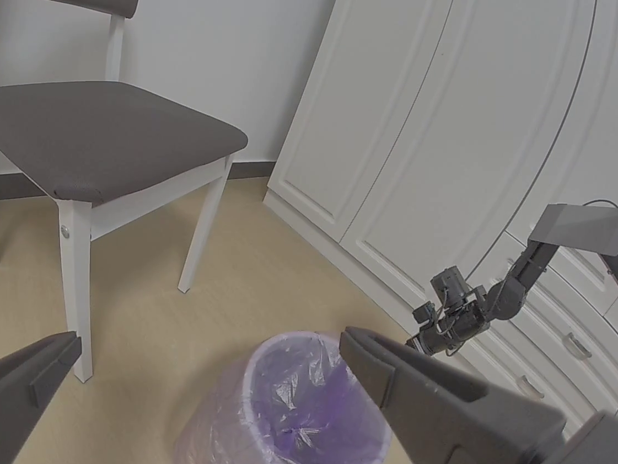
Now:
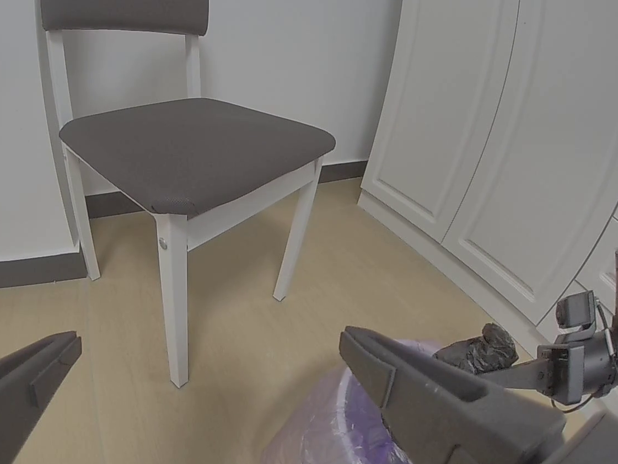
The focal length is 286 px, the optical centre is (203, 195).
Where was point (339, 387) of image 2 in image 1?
[244, 377]
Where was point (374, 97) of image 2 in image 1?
[288, 102]
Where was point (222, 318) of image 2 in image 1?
[126, 310]
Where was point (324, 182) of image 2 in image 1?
[232, 178]
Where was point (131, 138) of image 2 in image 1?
[39, 116]
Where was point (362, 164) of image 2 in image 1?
[270, 164]
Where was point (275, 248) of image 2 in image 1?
[181, 240]
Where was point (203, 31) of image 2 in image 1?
[131, 14]
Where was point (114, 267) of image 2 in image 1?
[13, 255]
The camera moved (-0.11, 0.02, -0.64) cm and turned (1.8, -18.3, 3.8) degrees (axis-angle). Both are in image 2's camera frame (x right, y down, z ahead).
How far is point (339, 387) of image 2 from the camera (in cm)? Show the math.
Same point in image 1: (244, 377)
Lens distortion: too large to triangulate
Depth by eye ~ 28.2 cm
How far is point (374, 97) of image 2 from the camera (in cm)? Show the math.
Same point in image 1: (288, 102)
Lens distortion: too large to triangulate
Depth by eye ~ 114.6 cm
